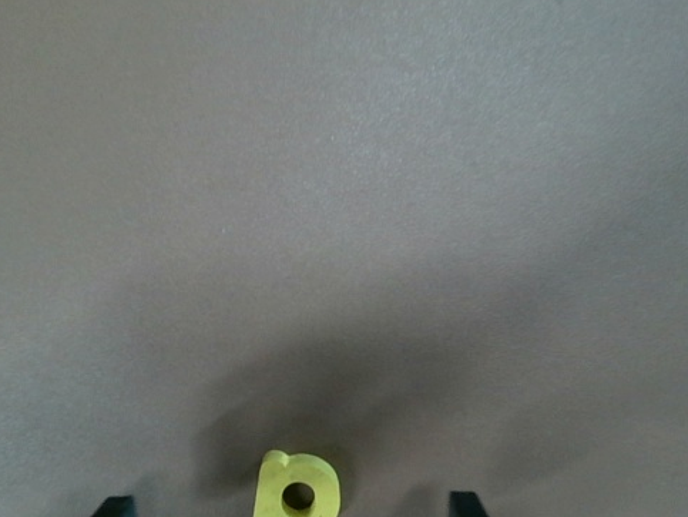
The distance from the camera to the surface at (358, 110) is 160 millimeters.
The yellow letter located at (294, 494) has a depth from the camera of 163 millimeters.
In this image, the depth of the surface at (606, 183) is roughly 161 millimeters.
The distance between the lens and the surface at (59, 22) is 158 millimeters.
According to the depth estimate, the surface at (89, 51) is 159 millimeters from the camera.
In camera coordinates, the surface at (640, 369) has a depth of 163 millimeters.
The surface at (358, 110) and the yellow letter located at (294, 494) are 116 millimeters apart.
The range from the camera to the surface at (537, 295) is 162 millimeters.
